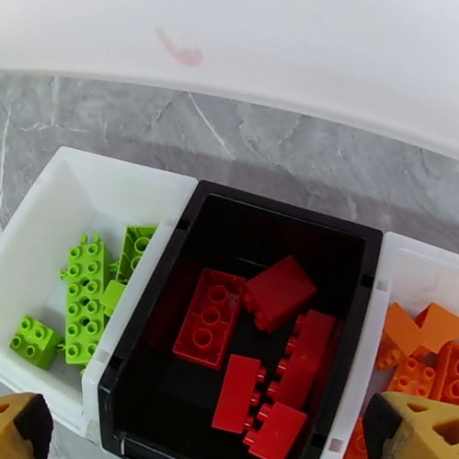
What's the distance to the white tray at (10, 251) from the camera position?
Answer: The white tray at (10, 251) has a depth from the camera of 25.0 cm.
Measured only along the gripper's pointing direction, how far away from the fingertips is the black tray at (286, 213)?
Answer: The approach-axis offset between the TCP and the black tray at (286, 213) is 14.7 cm.
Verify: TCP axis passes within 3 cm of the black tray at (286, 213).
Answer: no
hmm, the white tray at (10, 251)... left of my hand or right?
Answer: The side of the gripper that the white tray at (10, 251) is on is the left.
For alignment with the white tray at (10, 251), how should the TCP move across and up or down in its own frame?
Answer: To line the gripper up with the white tray at (10, 251) in its own frame, it should move 14.1 cm left and 4.5 cm down.
